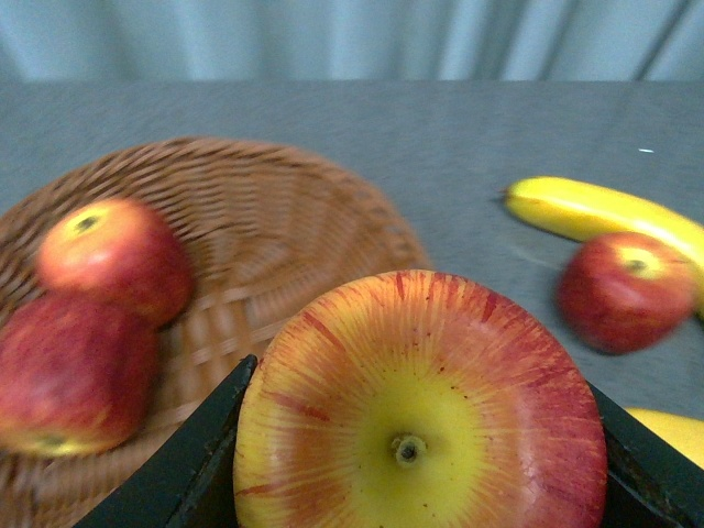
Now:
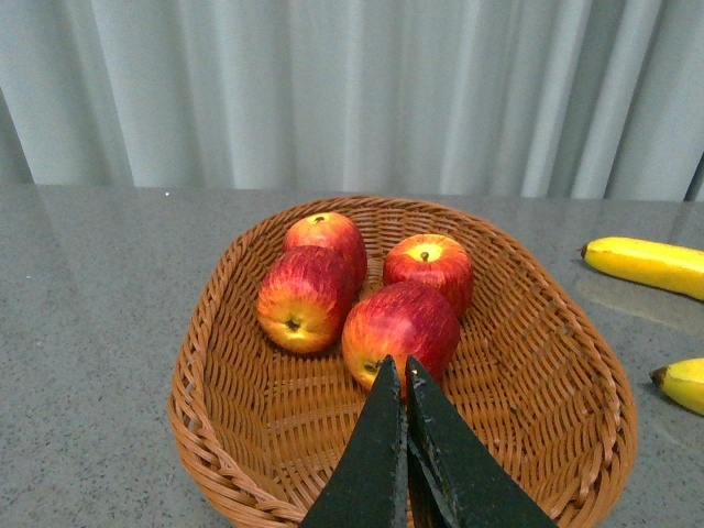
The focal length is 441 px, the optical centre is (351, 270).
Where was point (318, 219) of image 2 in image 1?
[85, 224]
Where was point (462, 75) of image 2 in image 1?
out of view
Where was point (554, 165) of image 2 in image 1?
[484, 32]
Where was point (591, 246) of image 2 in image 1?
[516, 191]
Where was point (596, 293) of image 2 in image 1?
[516, 260]
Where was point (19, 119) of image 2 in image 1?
out of view
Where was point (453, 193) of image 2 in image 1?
[350, 75]
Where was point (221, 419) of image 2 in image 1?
out of view
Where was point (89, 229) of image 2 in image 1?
out of view
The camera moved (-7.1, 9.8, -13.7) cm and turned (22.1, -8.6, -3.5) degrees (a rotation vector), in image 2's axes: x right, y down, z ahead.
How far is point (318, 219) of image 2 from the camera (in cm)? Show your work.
Match in image 1: (85, 224)
Lens distortion: small
Corrected for the turn = (85, 224) rotated by (-22.1, 8.6, 3.5) degrees = (161, 381)
Shift in y = 381 - 219 = 162 px
Pixels from centre = 381 - 270 = 111 px
Depth = (focal length × move down - pixels from centre × move ahead) / shift = (441 × 9.8 - 111 × (-13.7)) / 162 = (4321.8 - (-1520.7)) / 162 = 5842.5 / 162 = 36.1 cm
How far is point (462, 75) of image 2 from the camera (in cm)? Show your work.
Match in image 1: out of view, so can't triangulate
Depth ≈ 56.4 cm
